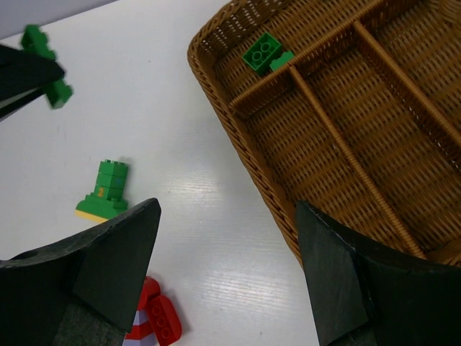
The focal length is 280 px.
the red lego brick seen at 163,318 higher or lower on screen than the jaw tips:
Lower
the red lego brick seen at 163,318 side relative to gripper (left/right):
Left
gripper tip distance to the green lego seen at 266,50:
29.8 cm
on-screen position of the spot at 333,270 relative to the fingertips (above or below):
Below
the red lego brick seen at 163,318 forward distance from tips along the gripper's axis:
1.1 cm
